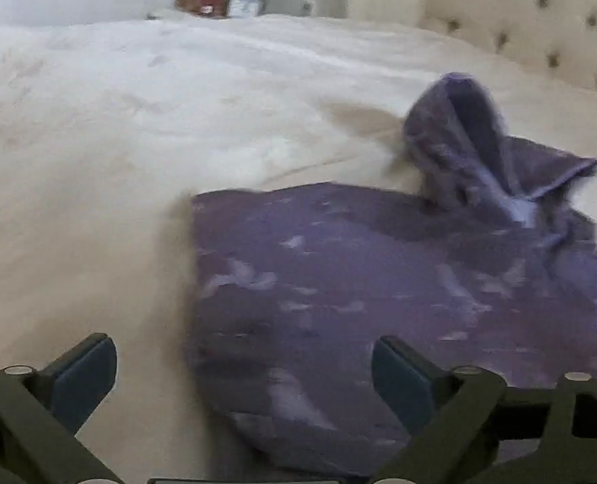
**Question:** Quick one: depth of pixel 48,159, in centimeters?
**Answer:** Approximately 27.4 cm

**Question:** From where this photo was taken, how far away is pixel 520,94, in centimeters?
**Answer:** Approximately 96.5 cm

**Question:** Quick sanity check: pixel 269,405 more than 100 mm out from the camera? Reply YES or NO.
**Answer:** YES

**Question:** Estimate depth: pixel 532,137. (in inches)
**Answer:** Approximately 28.6 in

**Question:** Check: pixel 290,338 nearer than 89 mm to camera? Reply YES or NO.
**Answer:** NO

